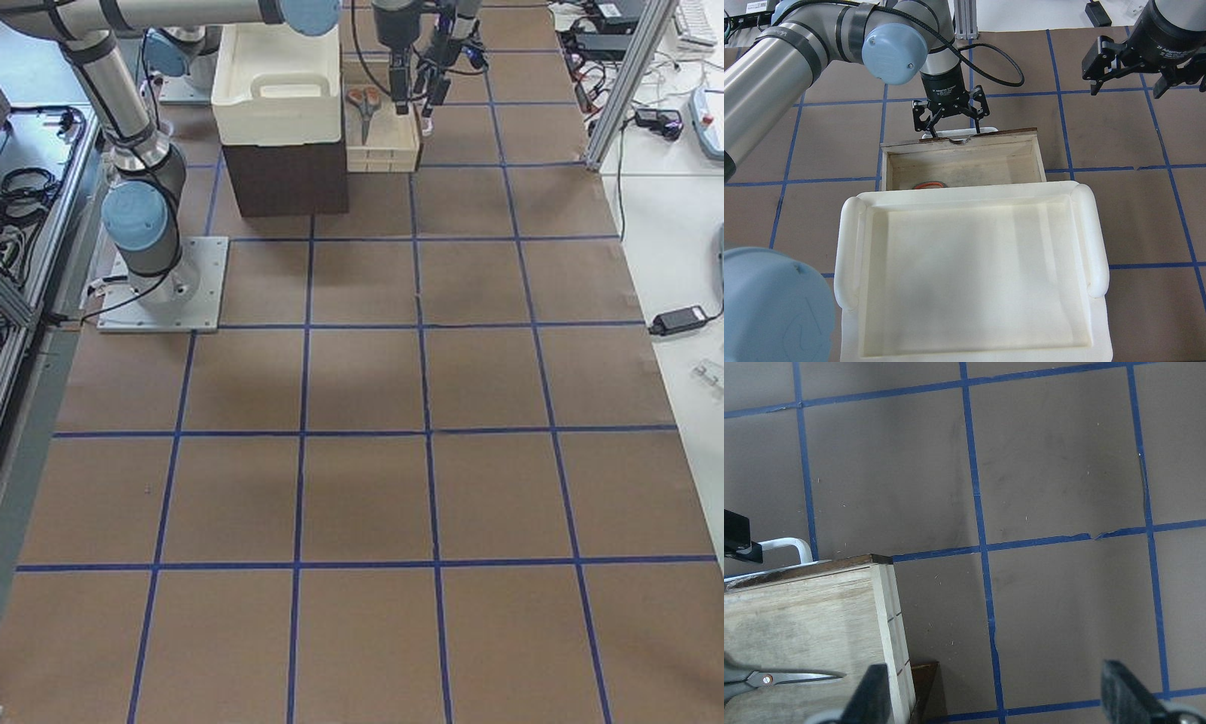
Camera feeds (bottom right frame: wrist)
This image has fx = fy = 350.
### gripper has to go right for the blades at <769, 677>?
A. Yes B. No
B

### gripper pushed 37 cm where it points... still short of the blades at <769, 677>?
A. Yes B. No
B

